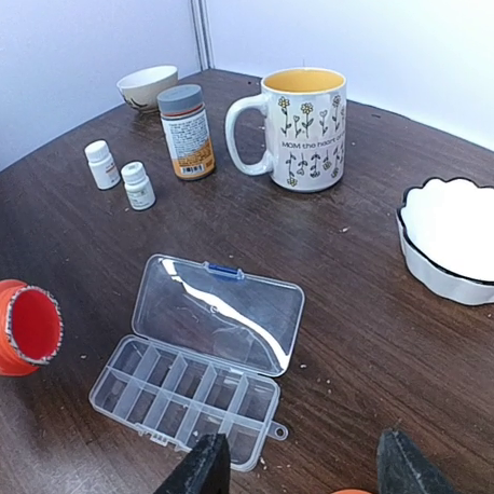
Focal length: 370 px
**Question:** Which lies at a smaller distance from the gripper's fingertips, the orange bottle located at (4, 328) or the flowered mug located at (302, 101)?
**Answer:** The orange bottle

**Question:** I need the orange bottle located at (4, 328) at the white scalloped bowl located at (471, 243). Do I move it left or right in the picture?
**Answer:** Right

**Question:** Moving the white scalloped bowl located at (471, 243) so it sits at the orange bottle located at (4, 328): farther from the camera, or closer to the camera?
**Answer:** Closer

